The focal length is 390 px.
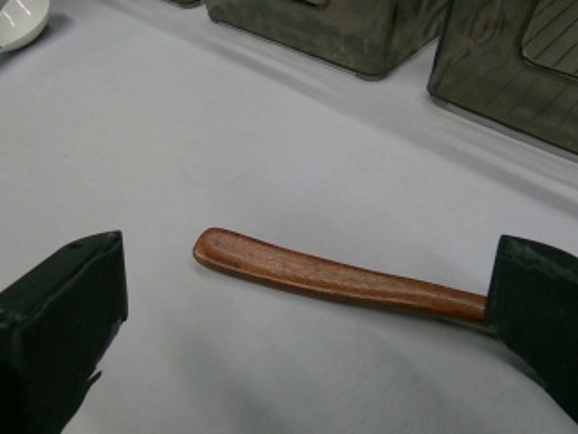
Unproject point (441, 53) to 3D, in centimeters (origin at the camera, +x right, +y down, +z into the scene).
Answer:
(7.0, -7.5, 18.4)

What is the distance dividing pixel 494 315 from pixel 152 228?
125 millimetres

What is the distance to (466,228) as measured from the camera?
151 millimetres

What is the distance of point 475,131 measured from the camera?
0.611ft

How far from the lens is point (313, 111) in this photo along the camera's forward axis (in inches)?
8.01

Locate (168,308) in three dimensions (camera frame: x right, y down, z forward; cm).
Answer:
(-4.2, 3.2, 13.6)

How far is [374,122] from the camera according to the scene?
195 mm

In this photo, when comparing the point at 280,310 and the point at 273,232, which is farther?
the point at 273,232

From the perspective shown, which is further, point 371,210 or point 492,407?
point 371,210

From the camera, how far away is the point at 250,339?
12.7 cm

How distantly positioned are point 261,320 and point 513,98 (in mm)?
142

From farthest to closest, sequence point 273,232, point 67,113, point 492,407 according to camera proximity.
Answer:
point 67,113, point 273,232, point 492,407

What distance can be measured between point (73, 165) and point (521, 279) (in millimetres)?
192

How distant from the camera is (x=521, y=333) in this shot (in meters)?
0.080

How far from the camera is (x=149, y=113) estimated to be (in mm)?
213

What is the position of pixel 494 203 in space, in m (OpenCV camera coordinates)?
(0.080, -0.005, 0.158)

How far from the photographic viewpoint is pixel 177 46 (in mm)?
260

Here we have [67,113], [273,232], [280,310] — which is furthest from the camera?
[67,113]

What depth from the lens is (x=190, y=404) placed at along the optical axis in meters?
0.115

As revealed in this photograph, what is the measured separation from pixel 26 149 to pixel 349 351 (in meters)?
0.192

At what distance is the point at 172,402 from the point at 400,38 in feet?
0.656

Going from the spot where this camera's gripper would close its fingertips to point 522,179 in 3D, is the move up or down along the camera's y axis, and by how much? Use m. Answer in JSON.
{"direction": "up", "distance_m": 0.022}

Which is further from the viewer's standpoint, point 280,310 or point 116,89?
point 116,89

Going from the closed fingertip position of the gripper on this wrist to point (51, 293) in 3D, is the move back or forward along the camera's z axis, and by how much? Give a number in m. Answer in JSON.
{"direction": "back", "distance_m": 0.056}

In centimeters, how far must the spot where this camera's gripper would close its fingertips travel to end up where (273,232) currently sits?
4.3

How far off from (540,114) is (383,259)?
9.5 centimetres

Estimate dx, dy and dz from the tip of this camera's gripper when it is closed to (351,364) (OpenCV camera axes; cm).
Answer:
(1.7, 3.8, 0.8)
